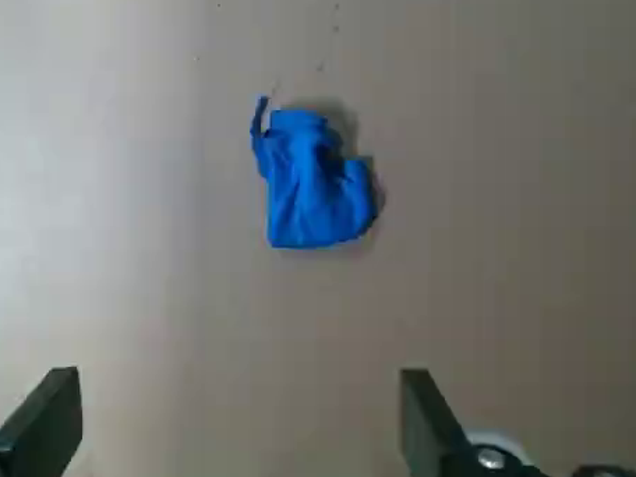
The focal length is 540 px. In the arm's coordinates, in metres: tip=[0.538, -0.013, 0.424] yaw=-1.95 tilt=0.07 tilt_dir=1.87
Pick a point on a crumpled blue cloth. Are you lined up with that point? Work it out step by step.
Crumpled blue cloth: pixel (311, 180)
Spot straight below the gripper: (287, 176)
Error right in the picture ≈ 0.024 m
Error up in the picture ≈ -0.001 m
Picture right, in the arm's axes = (cos(yaw), sin(yaw)) = (cos(-1.95), sin(-1.95)) = (-0.370, -0.929)
Picture up, in the arm's axes = (-sin(yaw), cos(yaw)) = (0.929, -0.370)
Move = error right * picture right + error up * picture up = 0.024 * (-0.370, -0.929) + (-0.001) * (0.929, -0.370) = (-0.010, -0.022) m
Goal = tip + move = (0.538, -0.013) + (-0.010, -0.022) = (0.528, -0.035) m
Length of the move = sqrt((-0.010)^2 + (-0.022)^2) = 0.024 m
Lined up (within 0.02 m)? 0.024 >= 0.02, so no
